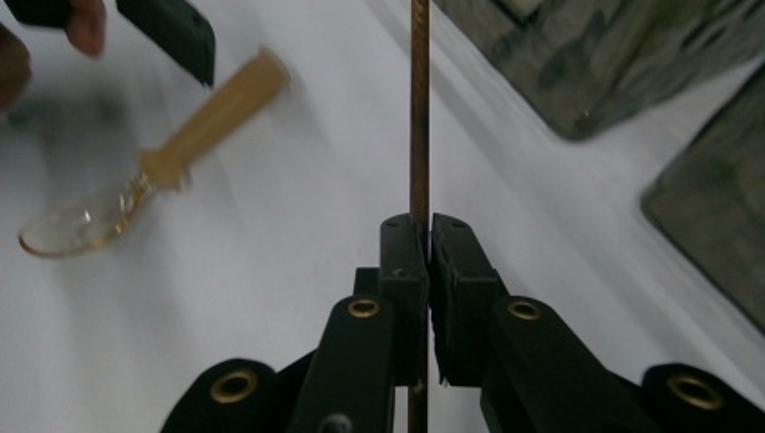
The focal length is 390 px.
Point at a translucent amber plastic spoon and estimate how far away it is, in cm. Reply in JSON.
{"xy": [89, 221], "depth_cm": 16.7}
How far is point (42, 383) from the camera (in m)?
0.14
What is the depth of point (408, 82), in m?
0.19
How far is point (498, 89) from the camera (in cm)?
18.4
